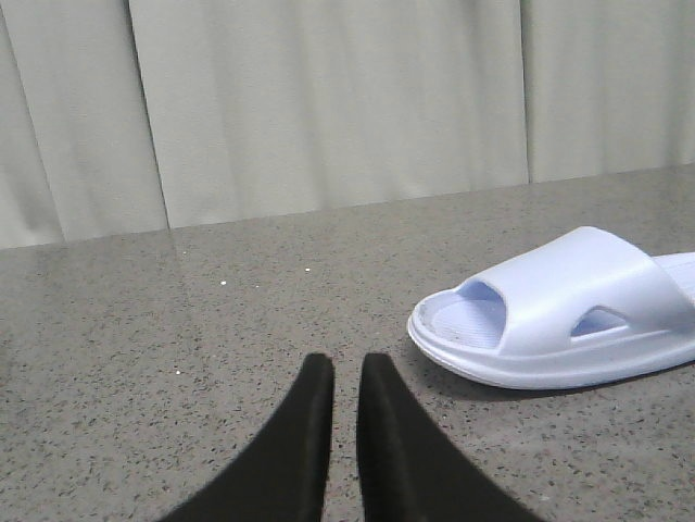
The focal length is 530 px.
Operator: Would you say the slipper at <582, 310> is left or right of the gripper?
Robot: The answer is right.
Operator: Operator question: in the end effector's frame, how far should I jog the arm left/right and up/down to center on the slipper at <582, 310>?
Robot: You'd move 119 mm to the right and 55 mm down.
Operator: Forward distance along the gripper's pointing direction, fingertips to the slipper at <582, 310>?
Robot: Estimated 139 mm.
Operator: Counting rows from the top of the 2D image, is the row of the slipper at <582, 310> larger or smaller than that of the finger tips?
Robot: The row number is smaller for the slipper at <582, 310>.
